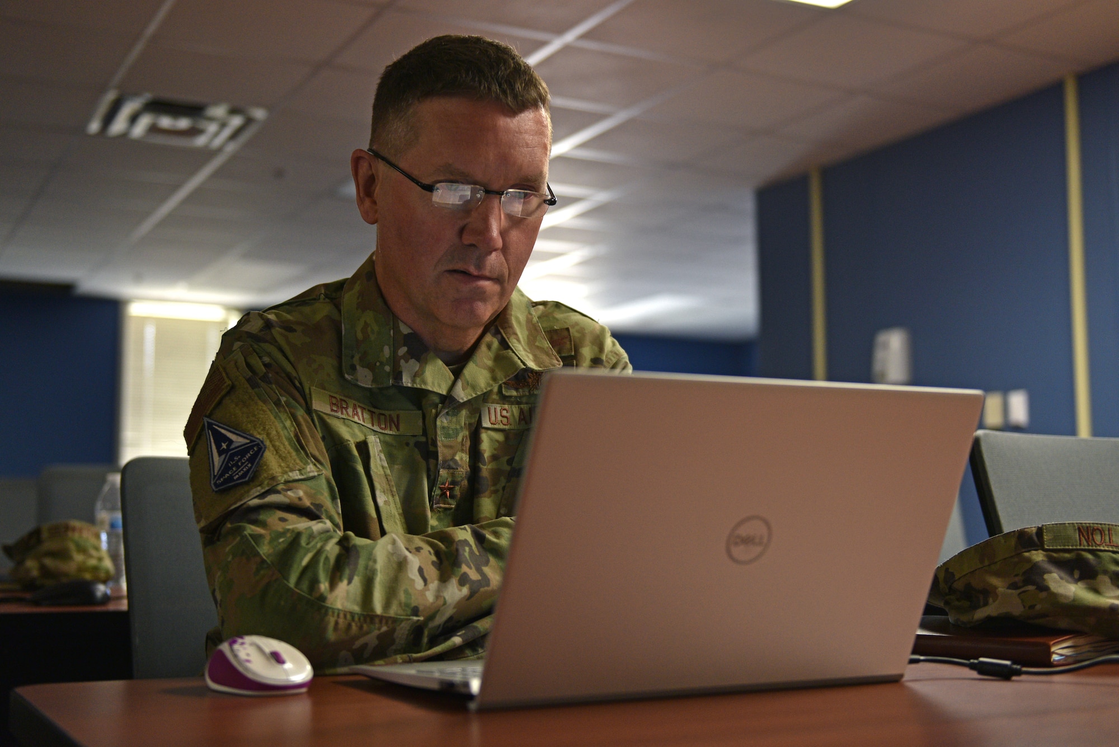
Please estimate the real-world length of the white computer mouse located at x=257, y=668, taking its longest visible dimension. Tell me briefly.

around 0.08 m

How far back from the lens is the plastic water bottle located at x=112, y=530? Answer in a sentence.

It's about 2.95 m away.

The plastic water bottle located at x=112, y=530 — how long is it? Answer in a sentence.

I make the plastic water bottle located at x=112, y=530 about 0.22 m.

